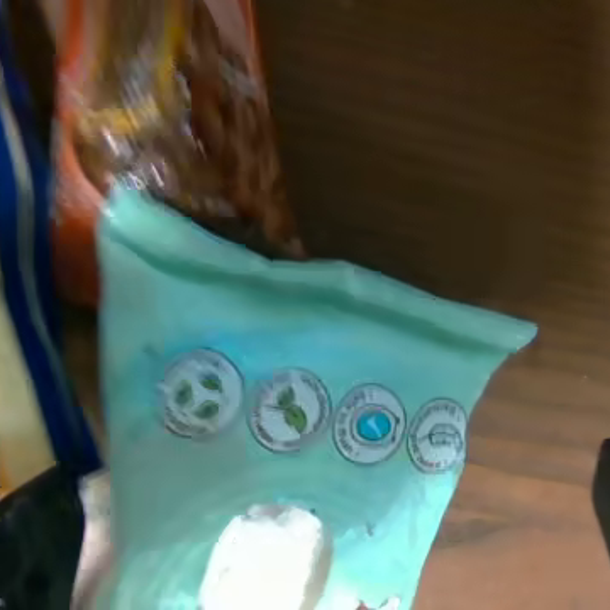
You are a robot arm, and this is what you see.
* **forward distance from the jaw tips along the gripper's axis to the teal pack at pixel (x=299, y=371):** 0.012 meters
